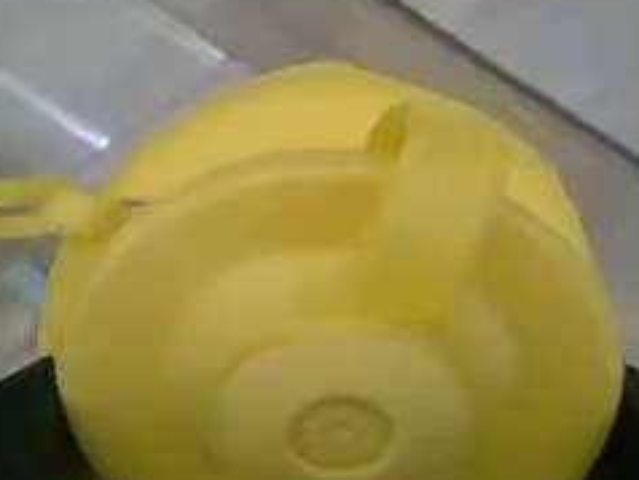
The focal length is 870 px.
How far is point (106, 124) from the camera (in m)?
0.23
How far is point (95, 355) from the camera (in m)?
0.08
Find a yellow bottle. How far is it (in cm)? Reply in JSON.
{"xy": [331, 344], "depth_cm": 7.3}
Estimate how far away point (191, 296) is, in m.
0.08
